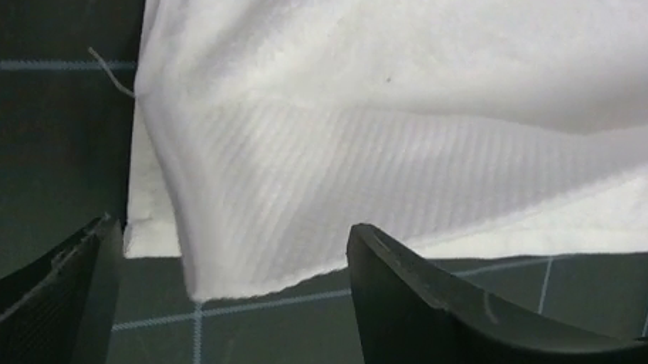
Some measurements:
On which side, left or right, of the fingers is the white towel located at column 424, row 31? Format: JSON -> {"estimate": "right"}
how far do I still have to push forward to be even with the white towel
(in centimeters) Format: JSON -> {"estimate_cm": 12.5}
